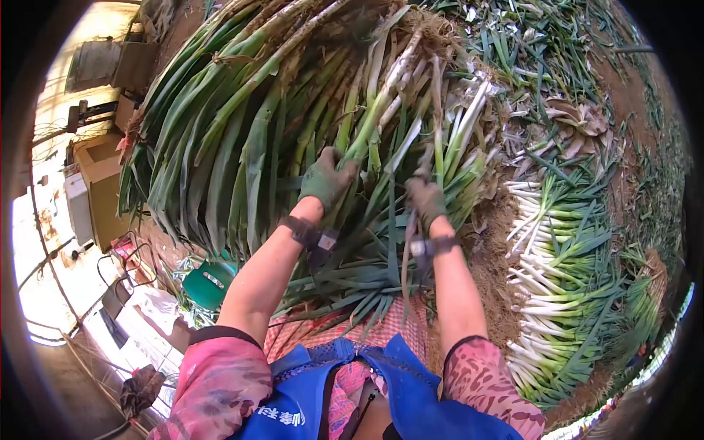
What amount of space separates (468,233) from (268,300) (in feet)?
3.537

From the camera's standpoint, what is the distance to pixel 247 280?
0.283 meters

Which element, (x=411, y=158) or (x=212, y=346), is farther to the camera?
(x=411, y=158)

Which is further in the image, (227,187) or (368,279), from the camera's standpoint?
(368,279)

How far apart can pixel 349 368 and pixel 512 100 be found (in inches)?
47.22

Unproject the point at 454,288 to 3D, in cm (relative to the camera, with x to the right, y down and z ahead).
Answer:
(17.6, 11.2, 36.7)

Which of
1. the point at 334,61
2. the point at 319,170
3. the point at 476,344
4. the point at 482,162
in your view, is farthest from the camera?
the point at 482,162

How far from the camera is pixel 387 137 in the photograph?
52.4 cm

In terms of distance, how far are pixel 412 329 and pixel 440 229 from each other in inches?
12.52

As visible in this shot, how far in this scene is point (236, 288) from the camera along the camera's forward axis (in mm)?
280

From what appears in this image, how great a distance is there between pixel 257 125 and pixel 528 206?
1.180 m

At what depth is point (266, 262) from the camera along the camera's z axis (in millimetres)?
303

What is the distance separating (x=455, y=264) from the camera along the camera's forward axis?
0.385 meters

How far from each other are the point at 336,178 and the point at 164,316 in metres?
2.280

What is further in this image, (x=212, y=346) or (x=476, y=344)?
(x=476, y=344)

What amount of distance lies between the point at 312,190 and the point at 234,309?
22.3 centimetres

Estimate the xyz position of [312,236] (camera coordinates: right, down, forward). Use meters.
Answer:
(-0.070, 0.018, 0.356)

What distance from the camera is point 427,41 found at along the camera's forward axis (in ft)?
1.302

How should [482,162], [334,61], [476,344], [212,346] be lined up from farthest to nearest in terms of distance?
[482,162]
[334,61]
[476,344]
[212,346]

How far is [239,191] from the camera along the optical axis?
417 millimetres

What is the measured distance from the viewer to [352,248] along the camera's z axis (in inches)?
22.04

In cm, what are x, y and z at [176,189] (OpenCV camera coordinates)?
(-39.8, -8.0, 37.6)

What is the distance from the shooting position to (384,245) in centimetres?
56.1
